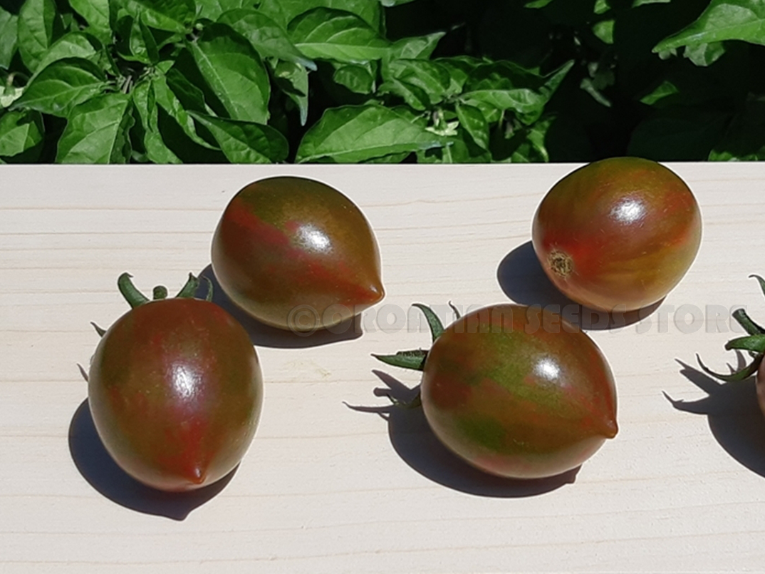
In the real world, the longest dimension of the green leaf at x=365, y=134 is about 41 millimeters.
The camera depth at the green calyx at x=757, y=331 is 318 millimeters.
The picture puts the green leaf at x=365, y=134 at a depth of 421 millimeters.
